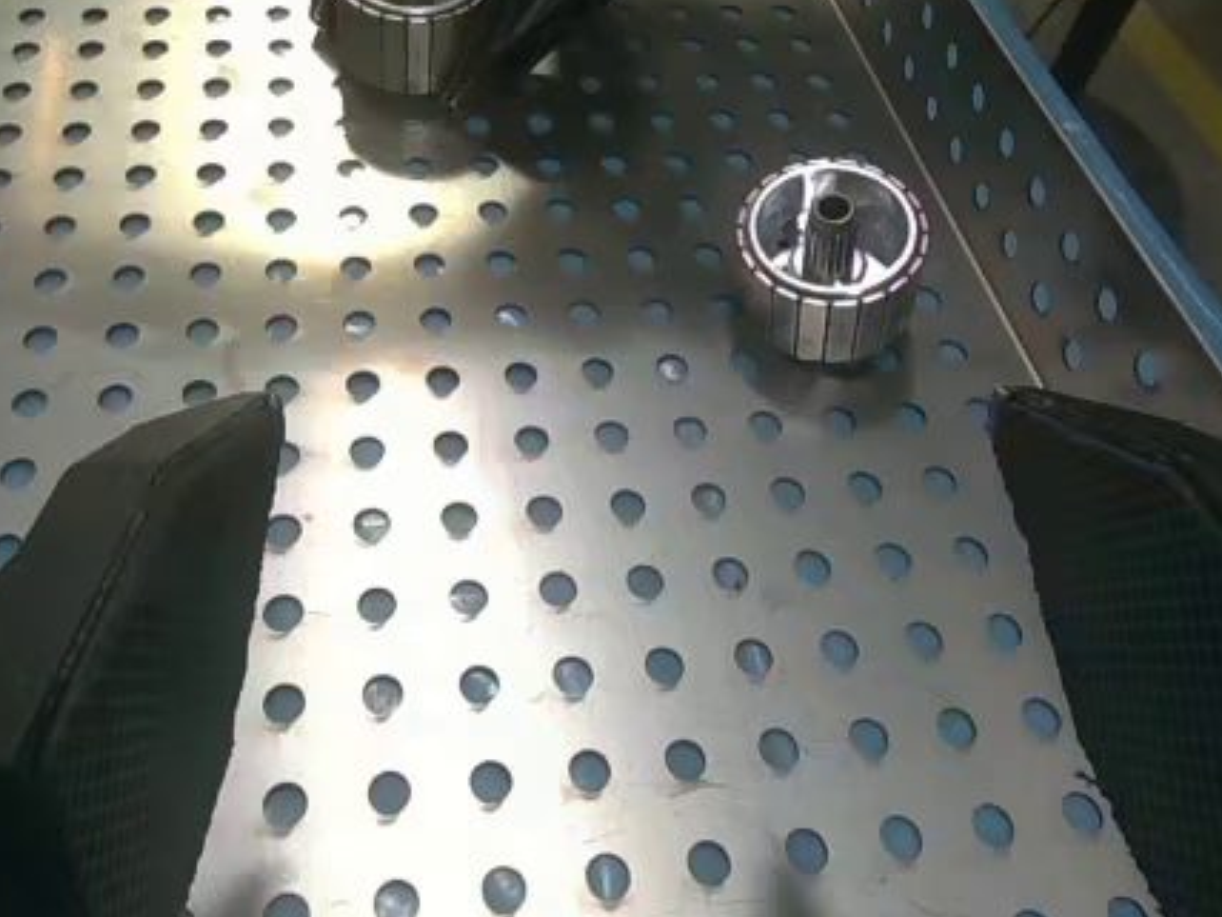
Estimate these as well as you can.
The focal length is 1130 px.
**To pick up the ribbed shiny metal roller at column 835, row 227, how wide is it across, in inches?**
It's about 1.3 inches across.

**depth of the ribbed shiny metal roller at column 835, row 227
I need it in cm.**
Somewhere near 20.7 centimeters.

